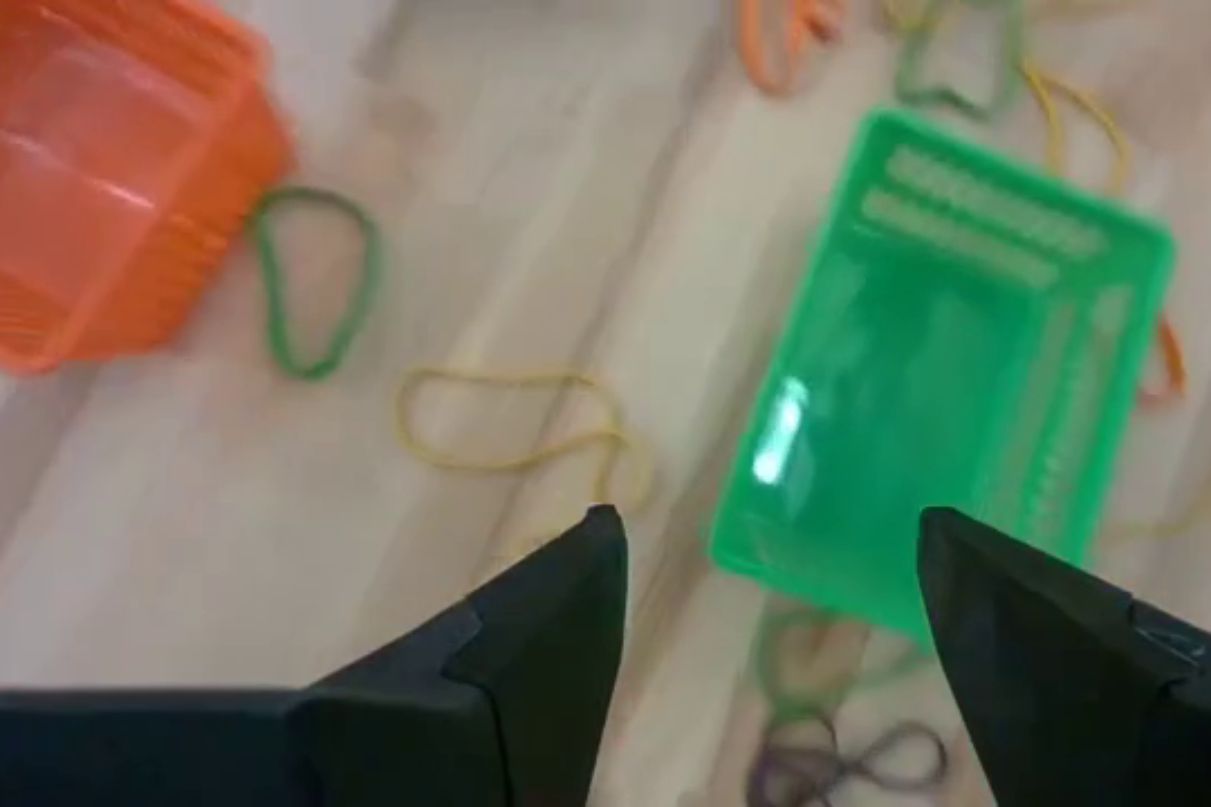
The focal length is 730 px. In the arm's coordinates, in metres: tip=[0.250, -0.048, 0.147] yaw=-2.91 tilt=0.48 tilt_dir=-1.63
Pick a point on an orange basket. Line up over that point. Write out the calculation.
Orange basket: pixel (137, 144)
Spot straight below the gripper: (677, 509)
Error right in the picture ≈ -0.187 m
Error up in the picture ≈ 0.125 m
Picture right, in the arm's axes = (cos(yaw), sin(yaw)) = (cos(-2.91), sin(-2.91)) = (-0.973, -0.230)
Picture up, in the arm's axes = (-sin(yaw), cos(yaw)) = (0.230, -0.973)
Move = error right · picture right + error up · picture up = -0.187 · (-0.973, -0.230) + 0.125 · (0.230, -0.973) = (0.211, -0.079) m
Target = tip + move = (0.250, -0.048) + (0.211, -0.079) = (0.461, -0.127) m
Distance to move = √(0.211² + (-0.079)²) = 0.225 m
Lined up to begin with (within 0.02 m)? 0.225 ≥ 0.02, so no
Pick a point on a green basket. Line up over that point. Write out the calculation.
Green basket: pixel (945, 395)
Spot straight below the gripper: (677, 509)
Error right in the picture ≈ 0.103 m
Error up in the picture ≈ 0.043 m
Picture right, in the arm's axes = (cos(yaw), sin(yaw)) = (cos(-2.91), sin(-2.91)) = (-0.973, -0.230)
Picture up, in the arm's axes = (-sin(yaw), cos(yaw)) = (0.230, -0.973)
Move = error right · picture right + error up · picture up = 0.103 · (-0.973, -0.230) + 0.043 · (0.230, -0.973) = (-0.090, -0.066) m
Target = tip + move = (0.250, -0.048) + (-0.090, -0.066) = (0.160, -0.114) m
Distance to move = √((-0.090)² + (-0.066)²) = 0.112 m
Lined up to begin with (within 0.02 m)? 0.112 ≥ 0.02, so no
